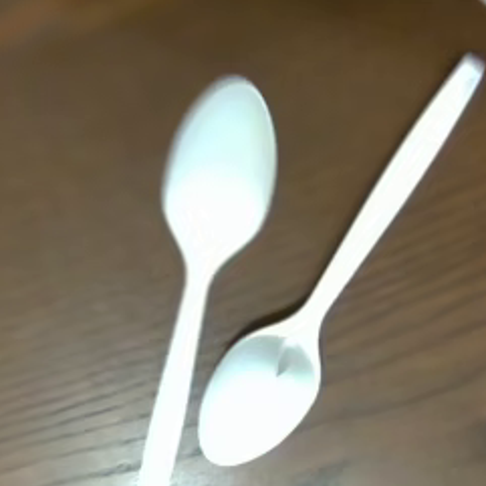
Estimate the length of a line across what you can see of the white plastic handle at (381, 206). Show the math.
Real size ≈ 10.5 cm
Opposite edges: (307, 322), (477, 59)
Size in the image = √((477 - 307)² + (322 - 59)²) = 313 px
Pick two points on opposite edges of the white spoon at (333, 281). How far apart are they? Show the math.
Real size ≈ 16.9 cm
Opposite edges: (214, 460), (479, 63)
Size in the image = √((479 - 214)² + (460 - 63)²) = 477 px
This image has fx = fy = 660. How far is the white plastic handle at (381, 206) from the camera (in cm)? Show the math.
Distance = focal length × real size / size in the image = 660 × 10.5 / 313 = 22.1 cm
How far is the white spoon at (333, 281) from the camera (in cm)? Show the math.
Distance = focal length × real size / size in the image = 660 × 16.9 / 477 = 23.4 cm
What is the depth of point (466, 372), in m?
0.239
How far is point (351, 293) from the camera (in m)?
0.236
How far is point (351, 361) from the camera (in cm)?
24.2
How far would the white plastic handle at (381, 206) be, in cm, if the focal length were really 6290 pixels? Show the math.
Distance = focal length × real size / size in the image = 6290 × 10.5 / 313 = 211.0 cm
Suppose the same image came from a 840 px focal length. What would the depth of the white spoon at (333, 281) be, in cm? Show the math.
Distance = focal length × real size / size in the image = 840 × 16.9 / 477 = 29.8 cm
